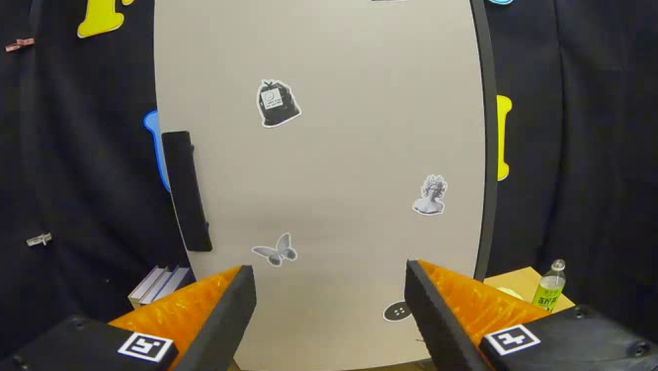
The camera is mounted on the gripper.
Input: Given the point at <233, 77> and the point at <511, 315>, return the one closer to the camera.
Output: point at <511, 315>
Input: The point at <285, 68> — depth? Answer in cm. Digits only.
Output: 26.2
Input: Between the point at <285, 68> and the point at <233, 77>, what's the distance? Answer in cm. Digits only.
Output: 4.7
Input: Which one is more distant from the lens: the point at <557, 171> or the point at <95, 67>?
Output: point at <557, 171>
Input: Now determine: the point at <351, 90> or the point at <555, 212>, which is farther from the camera?
Output: point at <555, 212>
